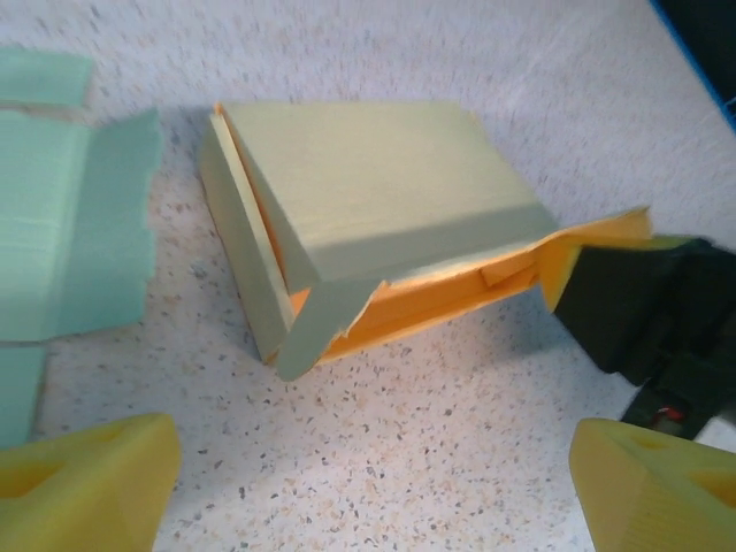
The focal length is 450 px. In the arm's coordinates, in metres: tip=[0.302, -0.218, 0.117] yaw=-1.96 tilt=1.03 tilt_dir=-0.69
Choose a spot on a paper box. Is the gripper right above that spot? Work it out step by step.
Paper box: at (368, 220)
Going straight down, the gripper lands at: (258, 471)
Gap right in the image: about 0.018 m
Gap up in the image: about 0.088 m
Image right, in the arm's axes = (cos(yaw), sin(yaw)) = (cos(-1.96), sin(-1.96)) = (-0.379, -0.925)
Image up, in the arm's axes = (-sin(yaw), cos(yaw)) = (0.925, -0.379)
Move = gap right * image right + gap up * image up = 0.018 * (-0.379, -0.925) + 0.088 * (0.925, -0.379) = (0.075, -0.050) m
Goal = tip + move = (0.302, -0.218) + (0.075, -0.050) = (0.377, -0.268) m
Length of the move = sqrt(0.075^2 + (-0.050)^2) = 0.090 m
Lined up (within 0.02 m)? 0.090 >= 0.02, so no
